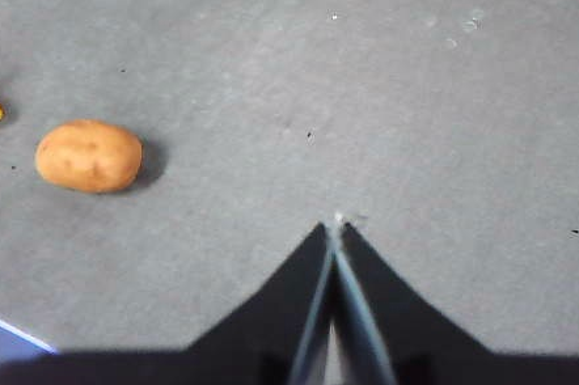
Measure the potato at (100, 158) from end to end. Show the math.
True span ≈ 8.8 cm
Edge pixels: (39, 144), (138, 167)
Span in the image = √((138 − 39)² + (167 − 144)²) = 102 px
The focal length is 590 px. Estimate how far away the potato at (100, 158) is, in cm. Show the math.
Distance from the camera = focal length × true span / span in the image = 590 × 8.8 / 102 = 50.9 cm
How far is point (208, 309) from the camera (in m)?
0.474
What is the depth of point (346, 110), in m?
0.580
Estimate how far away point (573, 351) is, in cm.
44.3
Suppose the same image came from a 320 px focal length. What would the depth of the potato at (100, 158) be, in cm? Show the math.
Distance from the camera = focal length × true span / span in the image = 320 × 8.8 / 102 = 27.6 cm
